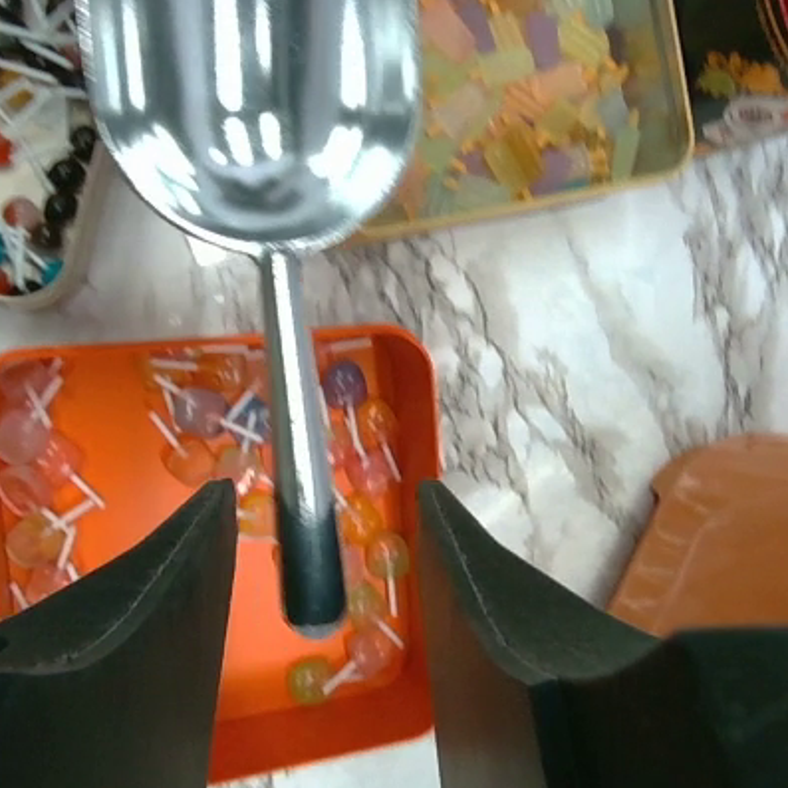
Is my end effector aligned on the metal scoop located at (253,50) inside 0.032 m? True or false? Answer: false
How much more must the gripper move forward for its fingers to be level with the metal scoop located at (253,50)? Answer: Roughly 0.062 m ahead of the tips.
